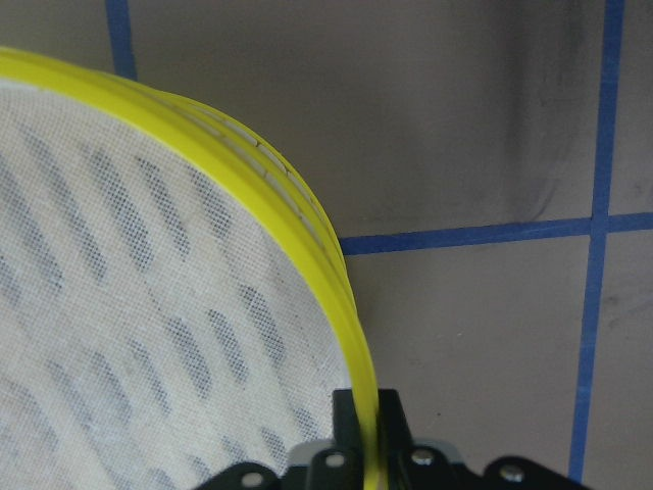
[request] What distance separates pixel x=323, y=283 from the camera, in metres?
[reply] 0.119 metres
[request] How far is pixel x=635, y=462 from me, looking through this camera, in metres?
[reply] 0.306 metres
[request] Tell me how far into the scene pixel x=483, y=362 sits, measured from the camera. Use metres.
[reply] 0.276 metres
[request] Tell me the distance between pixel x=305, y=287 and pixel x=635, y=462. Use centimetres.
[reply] 28.9 centimetres
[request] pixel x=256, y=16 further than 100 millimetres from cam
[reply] yes
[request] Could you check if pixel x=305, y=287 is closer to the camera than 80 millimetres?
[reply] no
